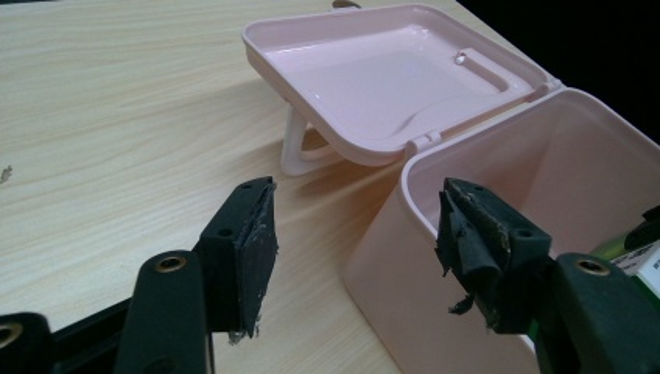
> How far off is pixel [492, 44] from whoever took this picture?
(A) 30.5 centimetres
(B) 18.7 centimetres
A
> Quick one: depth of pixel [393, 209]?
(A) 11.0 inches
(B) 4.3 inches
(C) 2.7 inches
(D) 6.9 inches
D
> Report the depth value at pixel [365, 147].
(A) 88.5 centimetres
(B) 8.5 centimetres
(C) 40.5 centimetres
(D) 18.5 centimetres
D
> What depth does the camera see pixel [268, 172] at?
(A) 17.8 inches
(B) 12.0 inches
B
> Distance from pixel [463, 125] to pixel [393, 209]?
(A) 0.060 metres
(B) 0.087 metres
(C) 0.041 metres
B
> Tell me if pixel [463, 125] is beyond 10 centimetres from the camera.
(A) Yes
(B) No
A
